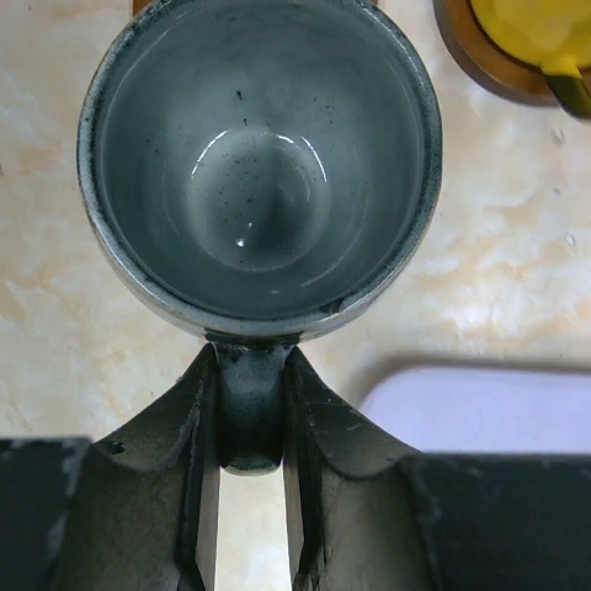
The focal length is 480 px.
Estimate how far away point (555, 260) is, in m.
0.22
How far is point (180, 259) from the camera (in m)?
0.12
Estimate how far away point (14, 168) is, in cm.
23.5
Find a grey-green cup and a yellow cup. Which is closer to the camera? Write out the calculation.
Grey-green cup: pixel (260, 136), depth: about 12.7 cm
Yellow cup: pixel (560, 37), depth: about 17.7 cm
Depths: 12.7 < 17.7
Answer: grey-green cup
